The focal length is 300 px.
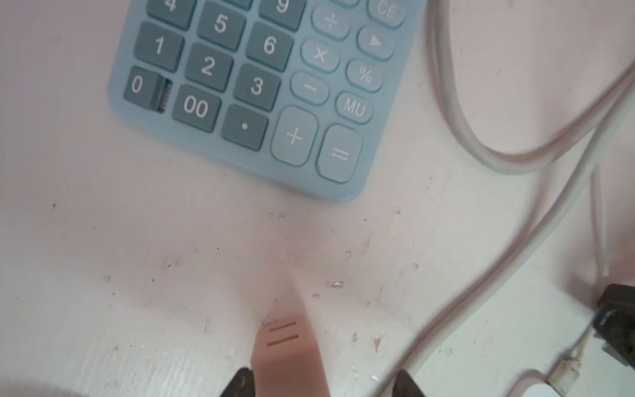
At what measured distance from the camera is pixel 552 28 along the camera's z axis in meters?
0.176

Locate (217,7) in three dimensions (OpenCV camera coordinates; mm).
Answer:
(-42, -74, 129)

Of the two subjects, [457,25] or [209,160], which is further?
[457,25]

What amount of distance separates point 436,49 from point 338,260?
115mm

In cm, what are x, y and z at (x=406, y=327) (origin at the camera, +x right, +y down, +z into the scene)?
(4.6, 6.3, 14.9)

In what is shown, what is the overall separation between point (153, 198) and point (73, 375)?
0.081m

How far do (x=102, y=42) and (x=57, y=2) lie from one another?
0.082 feet

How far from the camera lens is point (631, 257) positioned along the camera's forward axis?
171 mm

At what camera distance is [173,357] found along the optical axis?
5.25 inches

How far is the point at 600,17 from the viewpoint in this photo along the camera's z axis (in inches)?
7.16

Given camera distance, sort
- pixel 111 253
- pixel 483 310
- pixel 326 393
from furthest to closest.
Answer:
pixel 483 310, pixel 111 253, pixel 326 393

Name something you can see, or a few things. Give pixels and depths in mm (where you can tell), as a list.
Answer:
- light blue plastic calculator (260, 72): 131 mm
- white table (29, 256): 130 mm
- thin white cable (569, 361)

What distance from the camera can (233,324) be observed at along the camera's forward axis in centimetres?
13.8

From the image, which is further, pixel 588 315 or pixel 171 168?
pixel 588 315

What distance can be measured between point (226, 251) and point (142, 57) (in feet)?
0.278

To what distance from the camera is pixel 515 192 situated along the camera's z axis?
0.164 metres

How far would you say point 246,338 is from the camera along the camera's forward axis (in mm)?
138

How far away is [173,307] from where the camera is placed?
135 mm
